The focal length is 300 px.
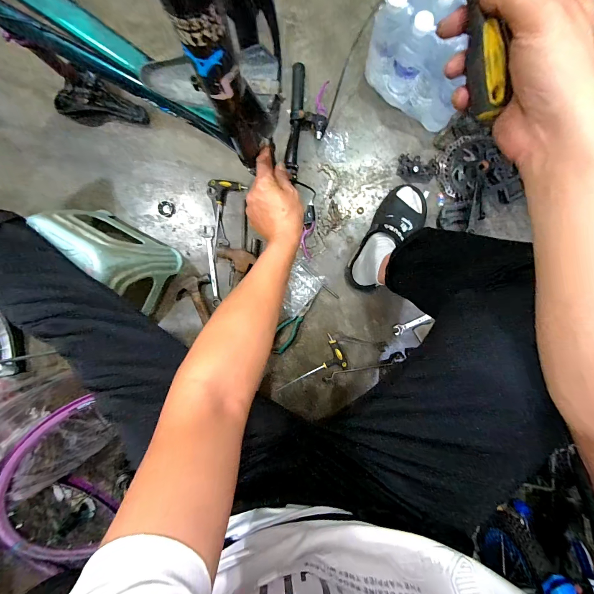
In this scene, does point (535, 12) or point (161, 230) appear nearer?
point (535, 12)

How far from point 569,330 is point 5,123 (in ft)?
4.15

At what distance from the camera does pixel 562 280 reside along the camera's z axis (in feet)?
0.69

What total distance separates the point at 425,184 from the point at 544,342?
0.59 metres

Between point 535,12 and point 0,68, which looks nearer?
point 535,12

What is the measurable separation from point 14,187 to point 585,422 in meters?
1.23

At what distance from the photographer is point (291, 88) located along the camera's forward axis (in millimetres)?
719

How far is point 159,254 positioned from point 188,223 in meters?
0.12

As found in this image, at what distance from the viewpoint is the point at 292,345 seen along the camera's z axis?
79.2cm

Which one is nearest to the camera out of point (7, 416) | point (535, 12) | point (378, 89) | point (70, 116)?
point (535, 12)

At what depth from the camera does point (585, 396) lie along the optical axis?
21.0 centimetres

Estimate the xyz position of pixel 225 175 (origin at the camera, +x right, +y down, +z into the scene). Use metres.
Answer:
(-0.181, -0.316, 0.762)

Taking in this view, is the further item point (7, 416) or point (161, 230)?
point (161, 230)

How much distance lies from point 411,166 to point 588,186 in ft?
1.86

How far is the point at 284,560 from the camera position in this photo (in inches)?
10.28

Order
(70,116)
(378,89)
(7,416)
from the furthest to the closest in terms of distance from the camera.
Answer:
(70,116), (378,89), (7,416)

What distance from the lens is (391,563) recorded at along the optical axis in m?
0.26

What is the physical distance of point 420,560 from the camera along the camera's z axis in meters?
0.26

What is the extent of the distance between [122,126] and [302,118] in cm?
48.1

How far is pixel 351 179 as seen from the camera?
748 millimetres

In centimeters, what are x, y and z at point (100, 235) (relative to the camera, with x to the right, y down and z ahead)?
(-42.6, -13.7, 65.6)

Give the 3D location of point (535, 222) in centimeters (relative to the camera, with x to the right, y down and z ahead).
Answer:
(18.8, -5.9, 22.3)

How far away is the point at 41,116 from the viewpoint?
32.22 inches
